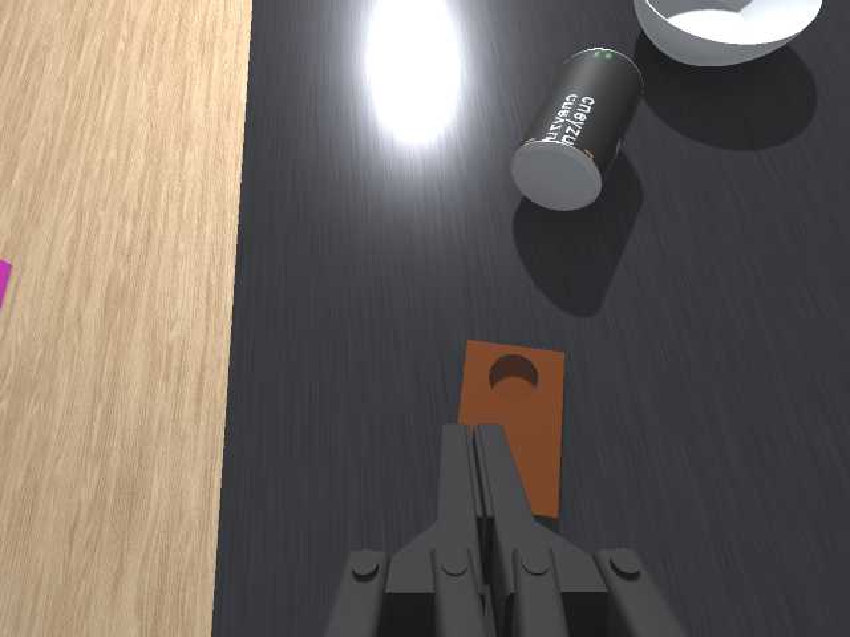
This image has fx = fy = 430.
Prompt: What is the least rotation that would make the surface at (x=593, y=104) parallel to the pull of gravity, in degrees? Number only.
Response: 84

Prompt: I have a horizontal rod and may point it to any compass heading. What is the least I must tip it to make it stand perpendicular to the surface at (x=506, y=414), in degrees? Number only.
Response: 90

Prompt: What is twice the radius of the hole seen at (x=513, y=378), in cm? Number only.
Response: 3.6

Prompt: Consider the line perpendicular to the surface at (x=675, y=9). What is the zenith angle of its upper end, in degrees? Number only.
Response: 0

